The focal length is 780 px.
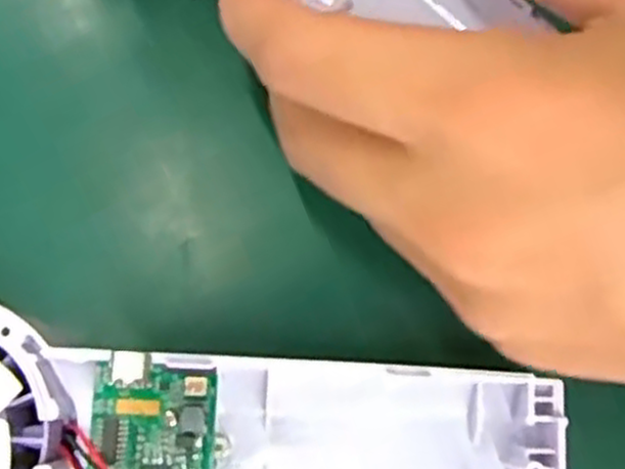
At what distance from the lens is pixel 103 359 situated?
0.180m

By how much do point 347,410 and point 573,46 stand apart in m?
0.100

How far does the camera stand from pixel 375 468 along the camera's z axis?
0.623 feet

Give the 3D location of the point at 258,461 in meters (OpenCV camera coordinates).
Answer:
(-0.013, 0.054, 0.189)

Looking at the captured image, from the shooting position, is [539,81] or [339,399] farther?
[339,399]

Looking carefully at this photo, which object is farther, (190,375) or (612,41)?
(190,375)

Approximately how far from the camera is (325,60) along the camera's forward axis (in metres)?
0.150

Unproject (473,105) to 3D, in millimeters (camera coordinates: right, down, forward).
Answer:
(27, -22, 134)

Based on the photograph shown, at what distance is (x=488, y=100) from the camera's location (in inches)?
5.24

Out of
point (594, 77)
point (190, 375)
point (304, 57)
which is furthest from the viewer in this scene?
point (190, 375)

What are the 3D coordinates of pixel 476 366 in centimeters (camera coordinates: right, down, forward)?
(3.8, 3.1, 18.5)

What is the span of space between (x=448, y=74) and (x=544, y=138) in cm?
2.0

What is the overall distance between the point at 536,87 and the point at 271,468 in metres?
0.109

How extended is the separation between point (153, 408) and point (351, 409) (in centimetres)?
4.8

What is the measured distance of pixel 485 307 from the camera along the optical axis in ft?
0.520

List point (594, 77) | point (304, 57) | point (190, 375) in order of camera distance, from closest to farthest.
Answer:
point (594, 77) < point (304, 57) < point (190, 375)

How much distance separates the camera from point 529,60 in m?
0.136

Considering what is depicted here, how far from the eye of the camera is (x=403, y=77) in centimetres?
14.1

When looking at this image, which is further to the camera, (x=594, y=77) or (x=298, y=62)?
(x=298, y=62)

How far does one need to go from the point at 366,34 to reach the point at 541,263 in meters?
0.054

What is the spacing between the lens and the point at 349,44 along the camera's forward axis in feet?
0.491

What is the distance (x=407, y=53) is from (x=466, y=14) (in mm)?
61

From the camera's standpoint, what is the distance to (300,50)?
0.503ft
